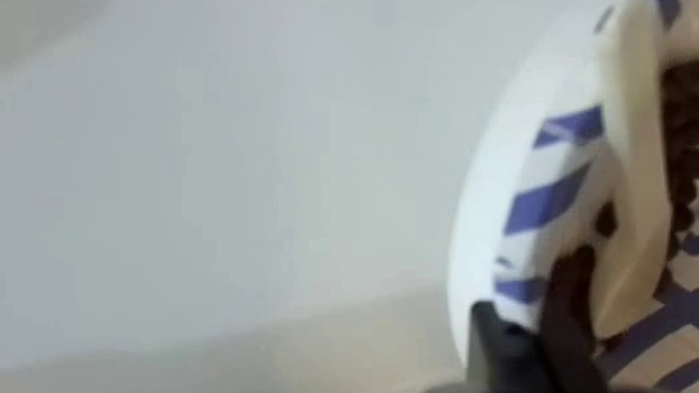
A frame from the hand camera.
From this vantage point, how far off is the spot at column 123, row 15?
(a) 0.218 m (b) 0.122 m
(a) 0.218 m
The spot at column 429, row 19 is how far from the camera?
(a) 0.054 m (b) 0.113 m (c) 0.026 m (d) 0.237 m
(d) 0.237 m
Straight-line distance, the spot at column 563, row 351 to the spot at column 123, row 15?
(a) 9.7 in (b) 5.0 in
(b) 5.0 in
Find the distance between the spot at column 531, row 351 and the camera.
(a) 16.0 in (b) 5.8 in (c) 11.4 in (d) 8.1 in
(b) 5.8 in
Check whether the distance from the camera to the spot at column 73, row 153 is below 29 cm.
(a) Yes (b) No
(a) Yes
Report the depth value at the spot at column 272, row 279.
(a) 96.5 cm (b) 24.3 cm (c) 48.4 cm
(b) 24.3 cm
